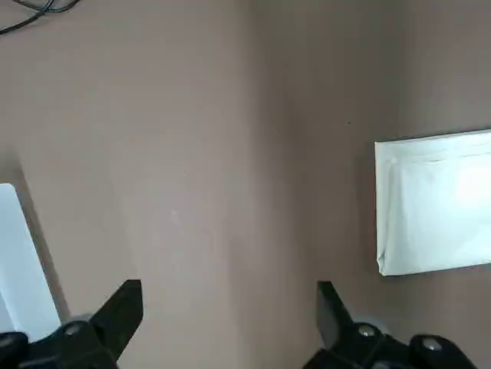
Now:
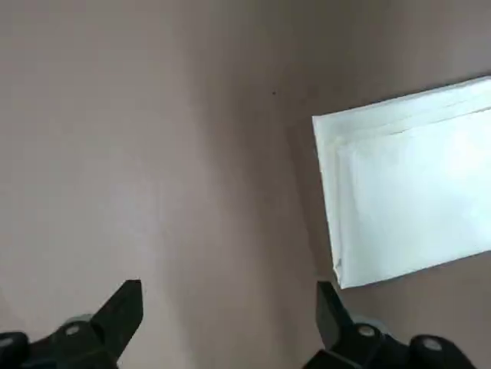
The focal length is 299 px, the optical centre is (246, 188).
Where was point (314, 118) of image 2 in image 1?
[376, 143]
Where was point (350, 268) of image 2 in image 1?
[391, 260]
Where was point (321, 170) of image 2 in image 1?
[377, 182]
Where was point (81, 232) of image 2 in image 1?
[197, 207]
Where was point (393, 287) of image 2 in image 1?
[423, 283]
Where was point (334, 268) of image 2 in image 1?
[377, 260]
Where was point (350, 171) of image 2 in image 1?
[399, 185]
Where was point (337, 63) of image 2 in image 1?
[397, 106]
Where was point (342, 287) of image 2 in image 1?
[383, 274]
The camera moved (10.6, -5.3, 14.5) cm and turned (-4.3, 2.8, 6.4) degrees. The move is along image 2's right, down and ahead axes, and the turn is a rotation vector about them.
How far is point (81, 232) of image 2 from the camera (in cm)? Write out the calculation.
Match in image 1: (197, 207)
Lens distortion: small
Without the rotation = (197, 207) rotated by (4.3, -2.8, -6.4) degrees = (183, 191)
Disparity in x = 183 - 81 = 102 px
Pixels from centre = 183 - 246 = -63 px
Depth = (focal length · move right - pixels from centre · move ahead) / disparity = (299 · 10.6 - (-63) · 14.5) / 102 = (3169.4 - (-913.5)) / 102 = 4082.9 / 102 = 40.0 cm
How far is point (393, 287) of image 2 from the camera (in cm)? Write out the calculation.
Match in image 1: (423, 283)
Lens distortion: small
Without the rotation = (423, 283) rotated by (4.3, -2.8, -6.4) degrees = (409, 238)
Disparity in y = 238 - 287 = -49 px
Pixels from centre = 238 - 188 = 50 px
Depth = (focal length · move down - pixels from centre · move ahead) / disparity = (299 · (-5.3) - 50 · 14.5) / (-49) = (-1584.7 - 725) / (-49) = -2309.7 / (-49) = 47.1 cm
